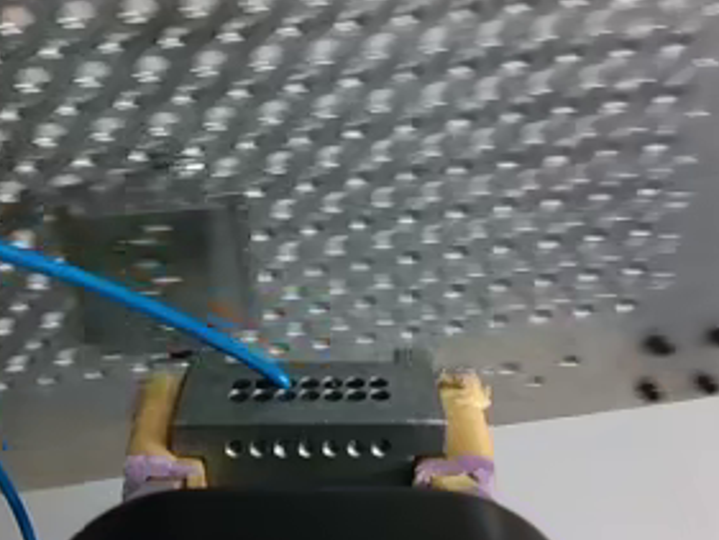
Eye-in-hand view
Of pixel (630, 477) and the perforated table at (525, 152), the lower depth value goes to the perforated table at (525, 152).
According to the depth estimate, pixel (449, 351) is 349 mm from the camera.
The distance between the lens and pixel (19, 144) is 262 mm.
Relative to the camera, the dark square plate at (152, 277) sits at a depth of 299 mm.
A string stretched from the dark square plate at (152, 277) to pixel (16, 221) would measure 54 mm.
